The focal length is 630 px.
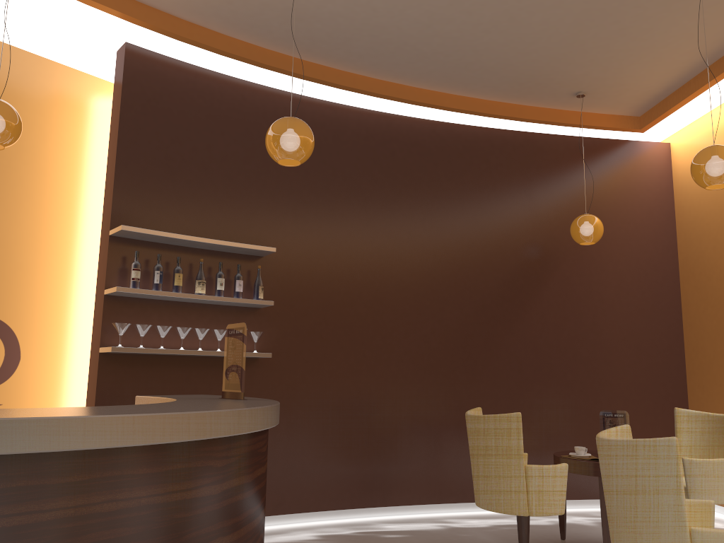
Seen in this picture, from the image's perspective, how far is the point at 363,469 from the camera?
5535mm

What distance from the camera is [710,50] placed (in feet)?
17.4

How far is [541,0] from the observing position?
183 inches

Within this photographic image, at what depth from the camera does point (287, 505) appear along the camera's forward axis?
17.1 ft

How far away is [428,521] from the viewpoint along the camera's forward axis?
5467 mm

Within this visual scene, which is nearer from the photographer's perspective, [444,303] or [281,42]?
[281,42]

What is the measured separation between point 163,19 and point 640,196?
498 centimetres

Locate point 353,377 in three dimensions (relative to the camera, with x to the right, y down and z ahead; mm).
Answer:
(-79, 948, 5623)

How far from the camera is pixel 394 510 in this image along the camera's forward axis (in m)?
5.69

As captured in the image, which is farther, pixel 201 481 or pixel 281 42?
pixel 281 42

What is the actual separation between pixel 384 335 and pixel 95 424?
4024 millimetres

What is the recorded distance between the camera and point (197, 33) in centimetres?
503

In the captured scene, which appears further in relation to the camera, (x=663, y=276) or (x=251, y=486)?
(x=663, y=276)

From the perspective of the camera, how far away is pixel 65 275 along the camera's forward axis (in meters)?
5.15

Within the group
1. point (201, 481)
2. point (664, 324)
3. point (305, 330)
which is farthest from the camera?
point (664, 324)

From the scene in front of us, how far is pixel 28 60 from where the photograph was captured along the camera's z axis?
5.10 m

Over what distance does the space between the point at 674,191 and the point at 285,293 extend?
4.33m

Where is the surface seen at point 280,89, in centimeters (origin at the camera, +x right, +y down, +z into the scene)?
(-77, -171, 587)

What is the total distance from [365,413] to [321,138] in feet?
8.40

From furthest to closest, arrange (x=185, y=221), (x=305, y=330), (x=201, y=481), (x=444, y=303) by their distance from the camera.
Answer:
(x=444, y=303), (x=305, y=330), (x=185, y=221), (x=201, y=481)

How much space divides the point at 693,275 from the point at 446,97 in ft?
10.1

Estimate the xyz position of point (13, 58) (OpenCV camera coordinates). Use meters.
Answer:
(-2.79, -1.70, 5.01)

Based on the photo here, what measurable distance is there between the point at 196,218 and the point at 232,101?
43.9 inches
